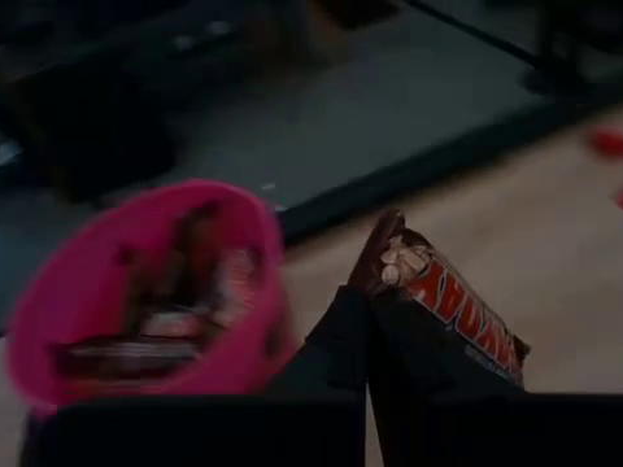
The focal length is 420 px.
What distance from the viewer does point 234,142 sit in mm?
2149

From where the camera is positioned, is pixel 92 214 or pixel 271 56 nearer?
pixel 92 214

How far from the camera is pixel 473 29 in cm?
239.3

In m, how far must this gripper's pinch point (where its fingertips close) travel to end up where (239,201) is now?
0.156

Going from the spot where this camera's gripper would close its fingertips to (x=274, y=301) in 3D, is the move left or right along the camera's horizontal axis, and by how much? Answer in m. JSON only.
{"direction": "left", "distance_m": 0.034}

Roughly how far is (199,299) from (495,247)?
221 mm

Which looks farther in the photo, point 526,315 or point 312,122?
point 312,122

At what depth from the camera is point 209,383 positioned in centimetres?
18.8

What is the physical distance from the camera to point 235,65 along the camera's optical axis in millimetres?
2803

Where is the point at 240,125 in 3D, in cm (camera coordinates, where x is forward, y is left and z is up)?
(225.0, 37.3, 57.4)

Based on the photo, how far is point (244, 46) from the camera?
2.891 m

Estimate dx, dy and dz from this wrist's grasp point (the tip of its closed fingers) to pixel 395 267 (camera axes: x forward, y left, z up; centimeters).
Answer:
(0.5, -0.8, 1.1)

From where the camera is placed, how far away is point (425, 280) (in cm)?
11.5

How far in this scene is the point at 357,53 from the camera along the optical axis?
2.520 meters

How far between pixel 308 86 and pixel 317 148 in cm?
63.1

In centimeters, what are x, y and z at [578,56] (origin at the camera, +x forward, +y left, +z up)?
(177.1, -116.2, 77.3)

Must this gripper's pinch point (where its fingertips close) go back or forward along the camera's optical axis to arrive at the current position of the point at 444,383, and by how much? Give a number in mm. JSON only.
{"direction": "back", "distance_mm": 49}

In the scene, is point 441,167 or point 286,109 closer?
point 441,167

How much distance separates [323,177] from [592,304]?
153.6 centimetres

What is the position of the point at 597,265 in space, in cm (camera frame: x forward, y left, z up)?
(28.6, -20.2, -2.2)

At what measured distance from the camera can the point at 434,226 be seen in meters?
0.350

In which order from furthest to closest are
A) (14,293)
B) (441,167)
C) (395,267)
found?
(14,293), (441,167), (395,267)

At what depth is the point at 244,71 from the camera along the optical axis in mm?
2708

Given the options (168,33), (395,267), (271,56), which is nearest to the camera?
(395,267)

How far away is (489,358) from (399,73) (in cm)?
233.3

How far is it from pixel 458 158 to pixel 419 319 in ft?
1.069

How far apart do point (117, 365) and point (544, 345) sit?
0.249 metres
